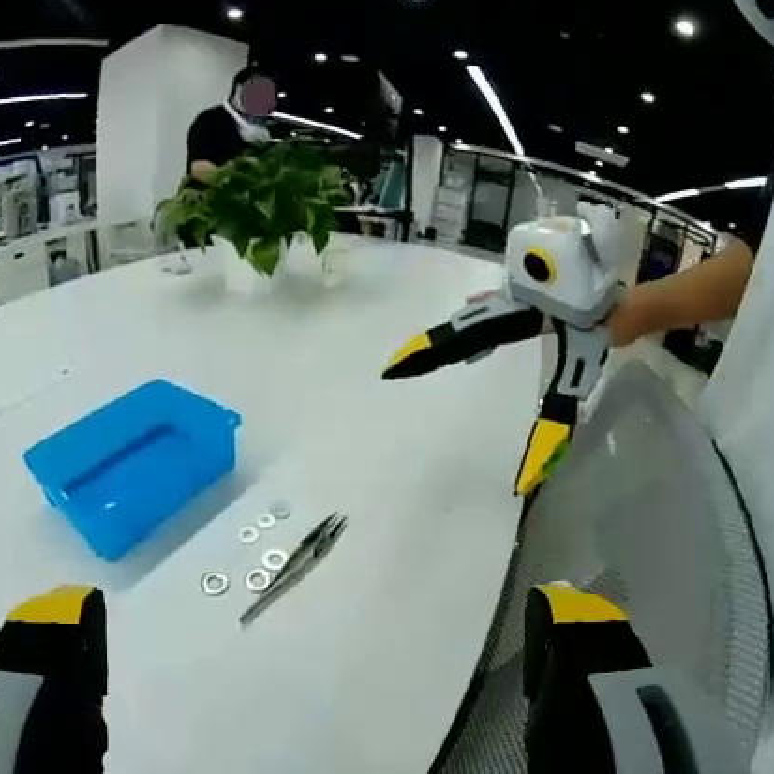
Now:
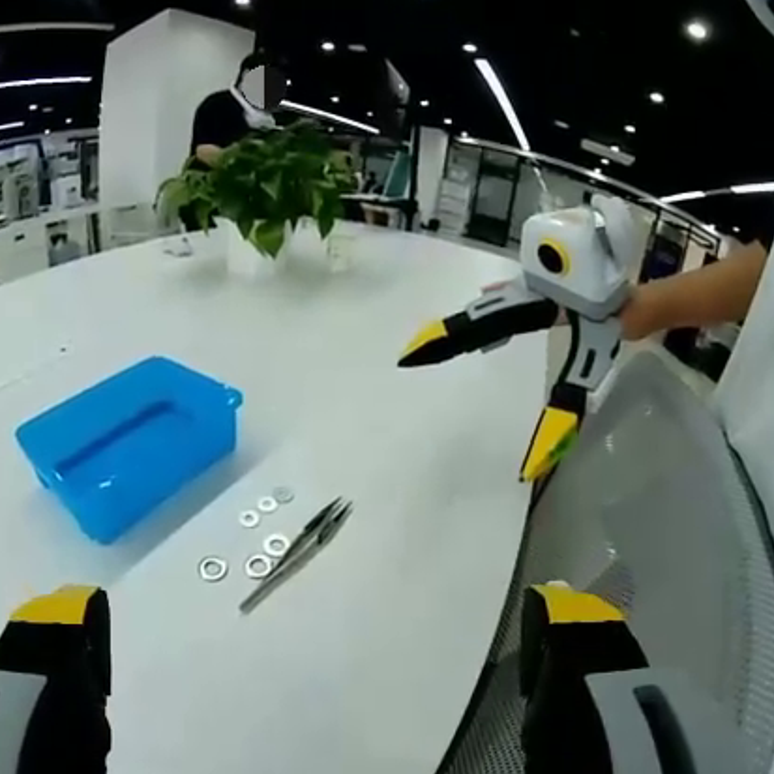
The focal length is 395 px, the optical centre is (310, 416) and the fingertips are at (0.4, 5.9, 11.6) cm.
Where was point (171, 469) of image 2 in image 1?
[173, 488]
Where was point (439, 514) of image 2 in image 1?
[432, 524]
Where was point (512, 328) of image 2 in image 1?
[497, 339]
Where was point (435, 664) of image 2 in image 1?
[426, 674]
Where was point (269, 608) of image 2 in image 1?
[268, 620]
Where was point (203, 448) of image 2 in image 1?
[203, 468]
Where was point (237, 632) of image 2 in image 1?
[237, 644]
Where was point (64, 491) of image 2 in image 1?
[72, 511]
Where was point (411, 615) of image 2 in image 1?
[403, 627]
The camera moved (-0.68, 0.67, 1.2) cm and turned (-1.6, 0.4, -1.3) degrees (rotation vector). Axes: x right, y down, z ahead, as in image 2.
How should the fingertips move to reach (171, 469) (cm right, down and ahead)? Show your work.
In image 1: (173, 488)
Lens distortion: small
Without the rotation = (173, 488) rotated by (1.6, -0.4, 1.3) degrees = (169, 474)
Shift in y = 474 - 469 = 5 px, too small to triangulate
Depth: about 28.4 cm
Right of the camera: about -10.5 cm
Down from the camera: about 4.0 cm
From the fingertips = (right, down, depth) - fingertips = (-10.5, 4.0, 28.4) - (0.4, 5.9, 11.6) = (-10.9, -1.9, 16.8) cm
If I closed now, would that point be between the fingertips? no
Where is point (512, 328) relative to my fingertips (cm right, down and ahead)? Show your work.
In image 1: (497, 339)
Lens distortion: too large to triangulate
Depth: about 25.9 cm
Right of the camera: about 14.9 cm
Down from the camera: about -6.4 cm
From the fingertips = (right, down, depth) - fingertips = (14.9, -6.4, 25.9) - (0.4, 5.9, 11.6) = (14.5, -12.3, 14.3) cm
If I closed now, would that point be between the fingertips? no
